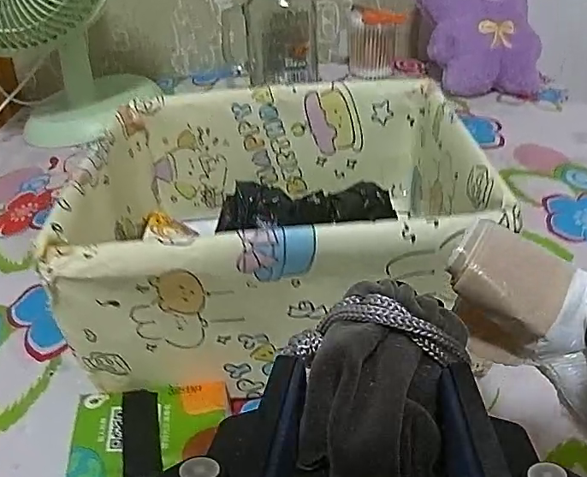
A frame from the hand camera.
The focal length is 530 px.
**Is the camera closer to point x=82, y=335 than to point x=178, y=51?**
Yes.

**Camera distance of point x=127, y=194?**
Point x=127, y=194 is at a depth of 0.292 m.

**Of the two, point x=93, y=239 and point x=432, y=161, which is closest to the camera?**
Of point x=93, y=239 and point x=432, y=161, the camera is closer to point x=93, y=239.

